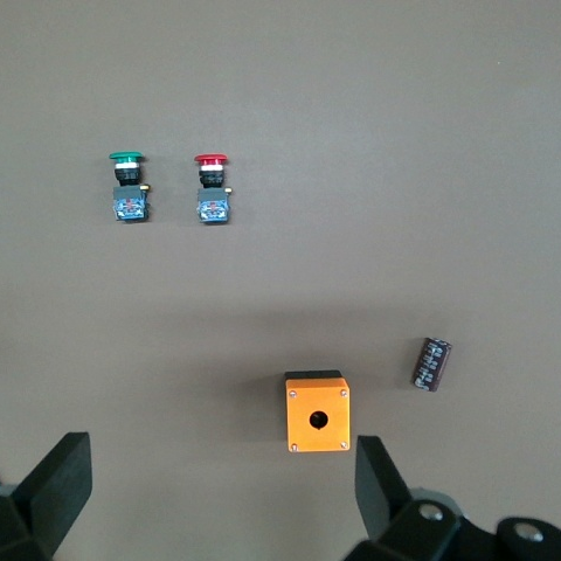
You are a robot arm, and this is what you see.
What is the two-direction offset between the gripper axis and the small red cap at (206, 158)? Left: 1.8 inches; up: 6.3 inches.
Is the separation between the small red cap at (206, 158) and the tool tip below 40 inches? Yes.
